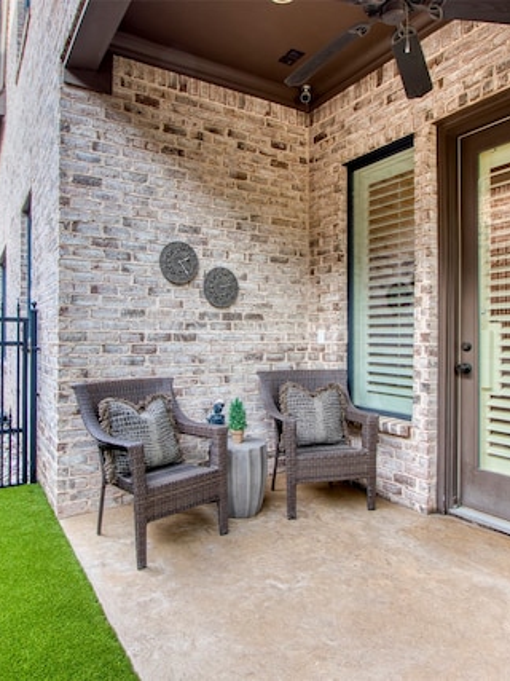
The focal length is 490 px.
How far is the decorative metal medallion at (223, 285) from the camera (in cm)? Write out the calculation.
Endpoints: (221, 266), (221, 309)
True size ≈ 35.0 cm
Size in the image = 309 - 266 = 43 px
Depth = focal length × true size / size in the image = 490 × 35.0 / 43 = 398.8 cm
